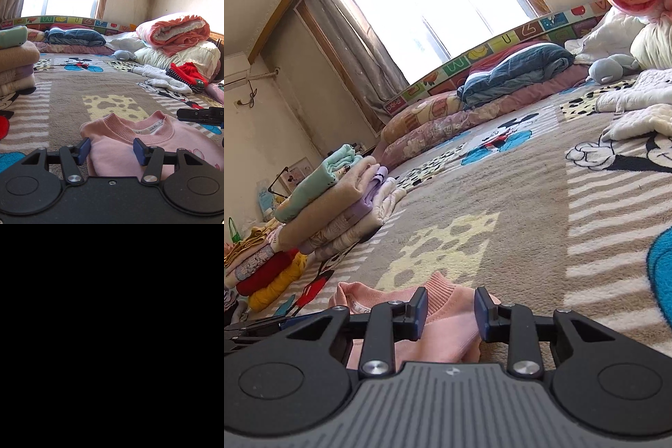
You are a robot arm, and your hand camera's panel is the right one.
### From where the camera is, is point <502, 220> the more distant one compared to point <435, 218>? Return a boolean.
false

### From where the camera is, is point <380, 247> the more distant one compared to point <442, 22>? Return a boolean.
false

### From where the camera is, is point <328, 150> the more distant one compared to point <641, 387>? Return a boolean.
true

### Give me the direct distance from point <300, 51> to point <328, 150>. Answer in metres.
1.065 metres

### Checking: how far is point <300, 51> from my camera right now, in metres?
1.687 metres

